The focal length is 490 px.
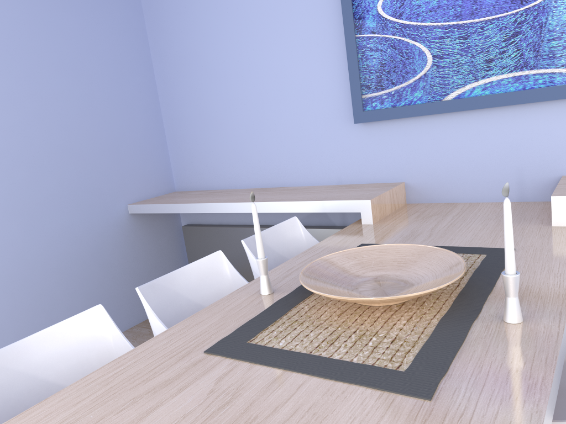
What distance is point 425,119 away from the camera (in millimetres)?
2577

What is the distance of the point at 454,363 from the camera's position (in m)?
1.06

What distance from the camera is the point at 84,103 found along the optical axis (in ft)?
10.3

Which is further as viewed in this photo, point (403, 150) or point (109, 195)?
point (109, 195)

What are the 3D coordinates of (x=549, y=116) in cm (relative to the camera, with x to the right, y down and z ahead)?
(123, -44, 226)

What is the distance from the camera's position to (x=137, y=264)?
347 cm

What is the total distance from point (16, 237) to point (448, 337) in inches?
98.2

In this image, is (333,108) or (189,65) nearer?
(333,108)

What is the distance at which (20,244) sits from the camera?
2.79m

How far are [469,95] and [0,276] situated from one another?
2646 millimetres

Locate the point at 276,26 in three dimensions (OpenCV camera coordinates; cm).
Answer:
(-4, -112, 294)

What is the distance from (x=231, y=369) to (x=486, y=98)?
1.83 metres

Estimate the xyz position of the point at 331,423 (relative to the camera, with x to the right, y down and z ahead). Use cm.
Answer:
(9, 39, 91)

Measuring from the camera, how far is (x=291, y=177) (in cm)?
314

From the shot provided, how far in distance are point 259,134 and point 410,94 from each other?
1059 mm

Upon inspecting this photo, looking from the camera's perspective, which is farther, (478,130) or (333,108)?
(333,108)

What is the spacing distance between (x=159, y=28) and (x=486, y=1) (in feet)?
7.24

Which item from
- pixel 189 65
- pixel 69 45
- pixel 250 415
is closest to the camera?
pixel 250 415

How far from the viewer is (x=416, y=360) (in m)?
1.08

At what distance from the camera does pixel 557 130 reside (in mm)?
2252

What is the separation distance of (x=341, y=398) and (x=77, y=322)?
91 centimetres

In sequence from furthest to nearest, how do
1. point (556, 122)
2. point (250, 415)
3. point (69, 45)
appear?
point (69, 45) > point (556, 122) > point (250, 415)

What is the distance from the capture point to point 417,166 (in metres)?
2.66
